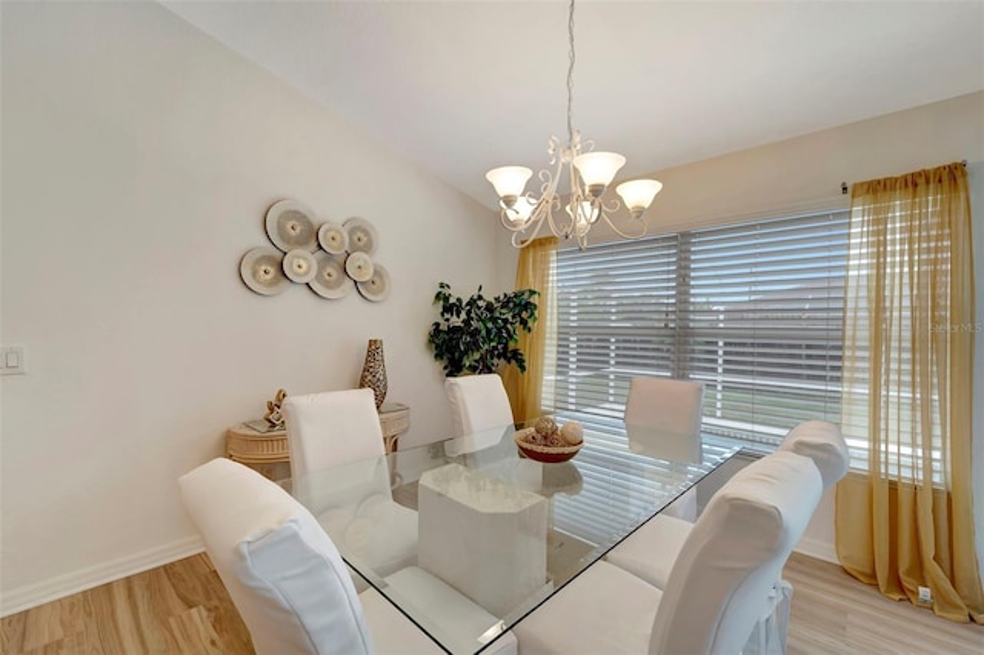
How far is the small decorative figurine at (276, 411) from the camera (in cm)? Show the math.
Edge pixels: (278, 389), (275, 429)
True size ≈ 23.1 cm
Apparent size = √((278 − 275)² + (429 − 389)²) = 40 px
Focal length ≈ 420 px
Distance = focal length × true size ÷ apparent size = 420 × 23.1 ÷ 40 = 242.6 cm
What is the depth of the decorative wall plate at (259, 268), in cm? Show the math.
Edge pixels: (263, 246), (263, 296)
True size ≈ 30.2 cm
Apparent size = 296 − 246 = 50 px
Distance = focal length × true size ÷ apparent size = 420 × 30.2 ÷ 50 = 253.7 cm
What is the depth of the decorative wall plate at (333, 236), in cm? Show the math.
Edge pixels: (332, 222), (332, 254)
True size ≈ 21.7 cm
Apparent size = 254 − 222 = 32 px
Distance = focal length × true size ÷ apparent size = 420 × 21.7 ÷ 32 = 284.8 cm
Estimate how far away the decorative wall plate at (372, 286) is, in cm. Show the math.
Edge pixels: (359, 295), (386, 269)
True size ≈ 27.1 cm
Apparent size = √((386 − 359)² + (295 − 269)²) = 37 px
Distance = focal length × true size ÷ apparent size = 420 × 27.1 ÷ 37 = 307.6 cm
